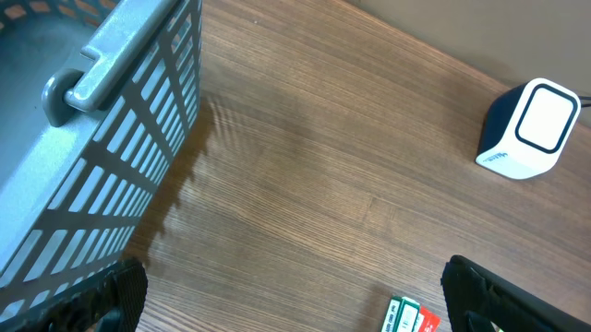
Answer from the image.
hand lateral shift for the grey slatted plastic basket near (107, 77) = left: 7 cm
wrist frame vert delta from the gripper axis to the grey slatted plastic basket near (107, 77) = up: 5 cm
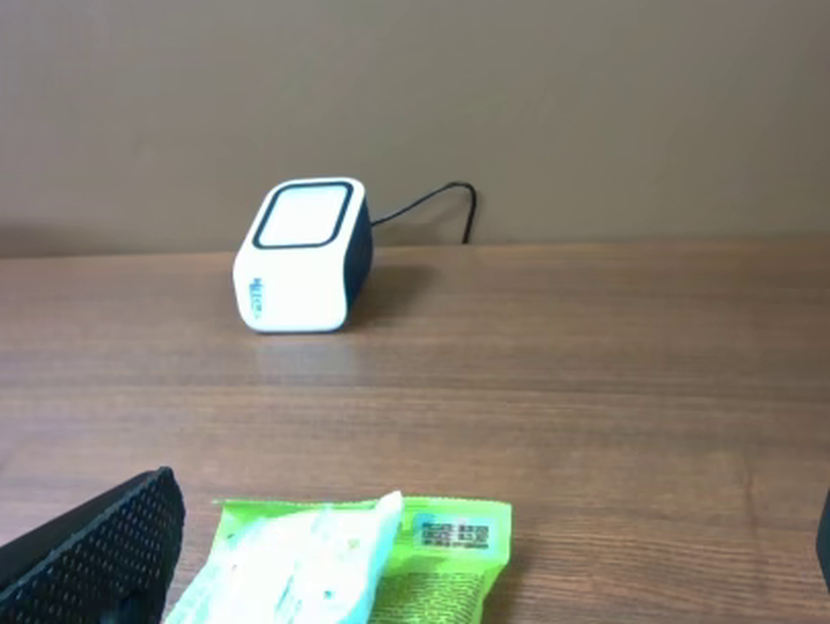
hand lateral shift for the mint-green packet near (450, 553) = left: 2 cm
wrist frame vert delta from the gripper axis to the mint-green packet near (450, 553) = down: 17 cm
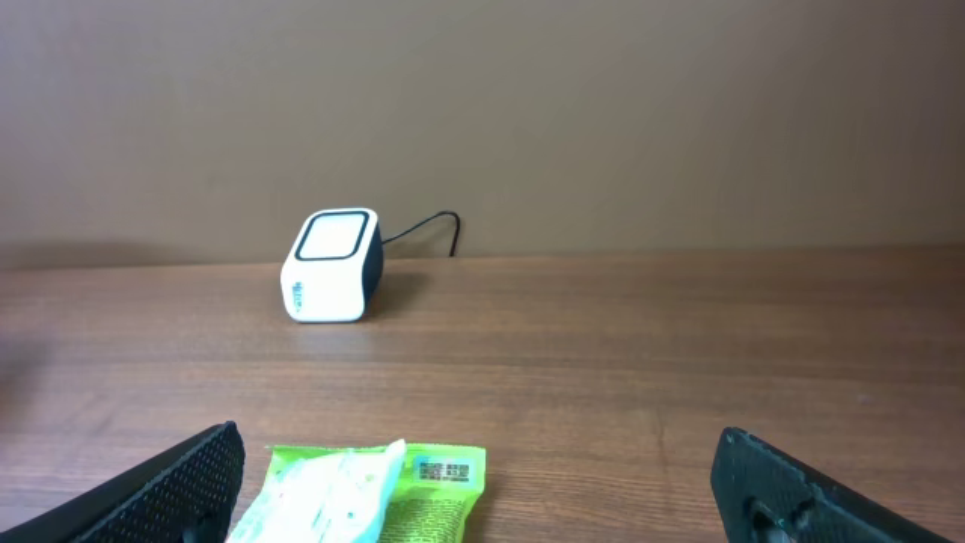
hand lateral shift for the mint-green packet near (441, 484) = left: 2 cm
wrist frame vert delta from the gripper axis to the mint-green packet near (441, 484) = down: 17 cm
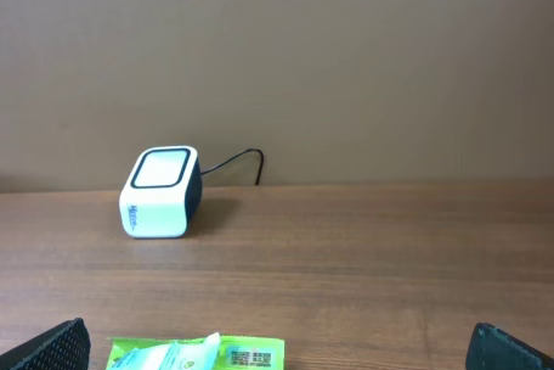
hand lateral shift for the green translucent plastic packet near (248, 369) = left: 2 cm
wrist frame vert delta from the gripper axis to the green translucent plastic packet near (248, 369) = down: 17 cm
